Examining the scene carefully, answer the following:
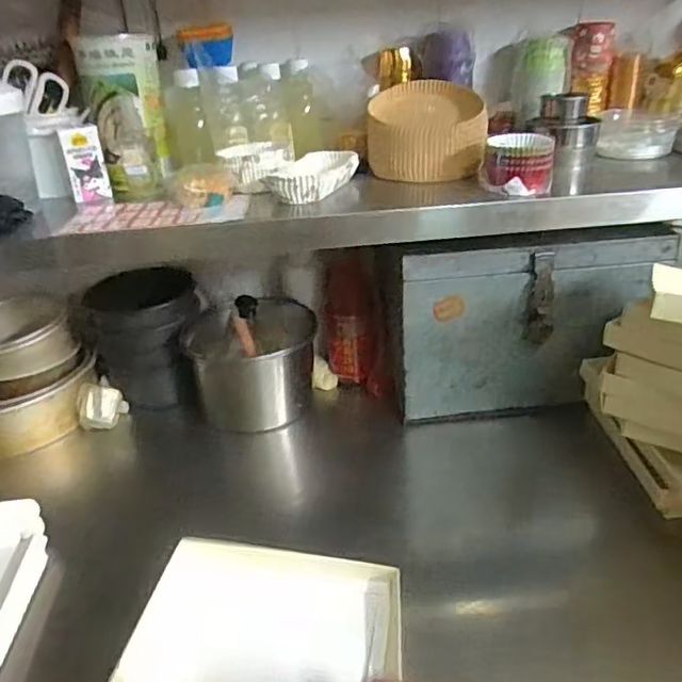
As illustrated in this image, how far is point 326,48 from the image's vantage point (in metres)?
0.87

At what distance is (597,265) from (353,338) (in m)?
0.35

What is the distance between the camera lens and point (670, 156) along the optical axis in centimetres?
80.3

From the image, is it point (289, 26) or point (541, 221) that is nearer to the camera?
point (541, 221)

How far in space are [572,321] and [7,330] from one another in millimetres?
826

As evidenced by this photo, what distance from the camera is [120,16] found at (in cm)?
80.8

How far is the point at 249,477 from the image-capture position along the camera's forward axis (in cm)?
95.7

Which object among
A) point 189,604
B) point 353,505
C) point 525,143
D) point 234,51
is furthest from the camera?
point 353,505

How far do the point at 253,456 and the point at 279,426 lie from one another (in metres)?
0.09

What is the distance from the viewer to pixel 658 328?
1.944 feet

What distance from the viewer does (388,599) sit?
1.938 feet

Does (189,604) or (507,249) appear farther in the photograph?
(507,249)

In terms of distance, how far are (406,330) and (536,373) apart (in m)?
0.19

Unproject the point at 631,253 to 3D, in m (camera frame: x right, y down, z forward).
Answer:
(0.362, -0.110, 0.772)

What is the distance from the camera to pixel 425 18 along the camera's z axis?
0.86 metres

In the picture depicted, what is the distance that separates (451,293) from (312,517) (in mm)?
422

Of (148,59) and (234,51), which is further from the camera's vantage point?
(234,51)

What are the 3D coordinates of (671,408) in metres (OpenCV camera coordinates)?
(0.318, 0.065, 0.595)

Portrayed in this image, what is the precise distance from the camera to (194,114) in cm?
80.5

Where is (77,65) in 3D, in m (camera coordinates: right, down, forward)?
(-0.321, -0.336, 0.755)

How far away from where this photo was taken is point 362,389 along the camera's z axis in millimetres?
938

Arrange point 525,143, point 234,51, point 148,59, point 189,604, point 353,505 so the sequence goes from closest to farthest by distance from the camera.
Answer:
point 189,604 → point 525,143 → point 148,59 → point 234,51 → point 353,505

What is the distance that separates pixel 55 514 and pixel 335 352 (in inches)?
18.54
